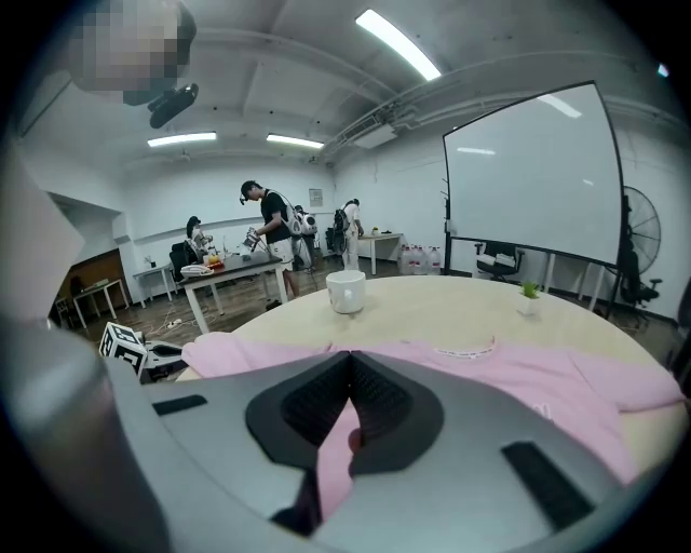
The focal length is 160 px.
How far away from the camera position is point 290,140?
2.606m

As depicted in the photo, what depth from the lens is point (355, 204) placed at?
10.004ft

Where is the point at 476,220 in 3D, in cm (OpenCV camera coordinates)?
(91.4, -38.2, 98.9)

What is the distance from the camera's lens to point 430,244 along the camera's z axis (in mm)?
3061

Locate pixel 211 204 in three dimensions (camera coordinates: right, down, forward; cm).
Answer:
(-335.0, -163.2, 299.1)

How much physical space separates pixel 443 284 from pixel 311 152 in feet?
16.596

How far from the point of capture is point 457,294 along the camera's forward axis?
0.478m

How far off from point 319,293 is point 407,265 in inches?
110.80

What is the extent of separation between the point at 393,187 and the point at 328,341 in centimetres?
384.6

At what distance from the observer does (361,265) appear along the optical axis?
13.103 ft

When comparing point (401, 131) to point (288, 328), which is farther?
point (401, 131)

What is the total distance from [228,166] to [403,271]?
15.826 ft

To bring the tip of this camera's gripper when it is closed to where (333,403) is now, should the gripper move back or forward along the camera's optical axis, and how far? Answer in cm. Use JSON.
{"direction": "back", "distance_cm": 2.0}

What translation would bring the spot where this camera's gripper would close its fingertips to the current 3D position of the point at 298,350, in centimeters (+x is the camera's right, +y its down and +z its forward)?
(-9.8, 10.0, 18.9)

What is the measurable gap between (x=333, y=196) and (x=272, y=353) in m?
5.518

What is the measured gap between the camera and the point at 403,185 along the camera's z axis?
10.443 feet

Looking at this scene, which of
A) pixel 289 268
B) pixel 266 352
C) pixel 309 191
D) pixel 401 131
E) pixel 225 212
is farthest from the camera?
pixel 309 191

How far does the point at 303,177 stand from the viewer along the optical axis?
4.311m

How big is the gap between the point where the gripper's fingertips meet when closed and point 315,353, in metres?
0.213

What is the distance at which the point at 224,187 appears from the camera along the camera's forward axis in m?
3.087

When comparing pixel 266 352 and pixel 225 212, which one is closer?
pixel 266 352

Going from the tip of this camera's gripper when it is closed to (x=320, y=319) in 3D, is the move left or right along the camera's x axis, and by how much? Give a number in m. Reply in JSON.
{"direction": "left", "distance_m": 0.075}

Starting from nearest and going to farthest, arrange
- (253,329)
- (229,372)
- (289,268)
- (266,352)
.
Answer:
1. (229,372)
2. (266,352)
3. (253,329)
4. (289,268)

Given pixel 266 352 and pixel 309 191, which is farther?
pixel 309 191

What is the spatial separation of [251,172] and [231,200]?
886 millimetres

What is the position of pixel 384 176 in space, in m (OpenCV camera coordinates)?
(0.785, -2.285, 3.483)

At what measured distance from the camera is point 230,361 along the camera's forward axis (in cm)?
25.4
